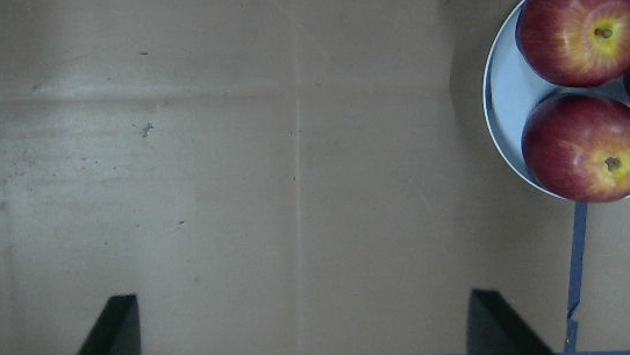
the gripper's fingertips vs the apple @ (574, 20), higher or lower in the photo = lower
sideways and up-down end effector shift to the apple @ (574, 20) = 0.188 meters right and 0.097 meters up
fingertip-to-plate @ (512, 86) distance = 0.318 meters
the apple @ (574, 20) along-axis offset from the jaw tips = 0.198 meters
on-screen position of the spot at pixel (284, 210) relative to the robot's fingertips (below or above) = above
